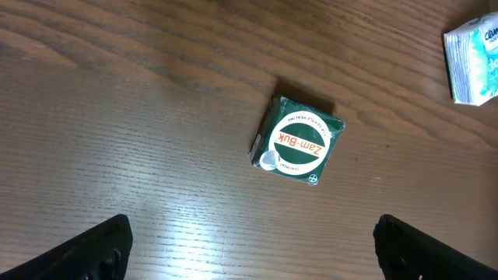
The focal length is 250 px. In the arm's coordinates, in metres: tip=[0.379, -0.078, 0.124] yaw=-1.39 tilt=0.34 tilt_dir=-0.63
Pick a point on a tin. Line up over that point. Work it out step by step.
Tin: at (296, 142)
Where the gripper would land: (211, 145)
Offset right in the image ≈ 0.067 m
Offset up in the image ≈ 0.007 m
Image right, in the arm's axes = (cos(yaw), sin(yaw)) = (cos(-1.39), sin(-1.39)) = (0.180, -0.984)
Image up, in the arm's axes = (-sin(yaw), cos(yaw)) = (0.984, 0.180)
Move = offset right × image right + offset up × image up = 0.067 × (0.180, -0.984) + 0.007 × (0.984, 0.180) = (0.019, -0.065) m
Goal = tip + move = (0.379, -0.078) + (0.019, -0.065) = (0.398, -0.143) m
Distance to move = √(0.019² + (-0.065)²) = 0.068 m
Lined up to begin with (within 0.02 m)? 0.068 ≥ 0.02, so no
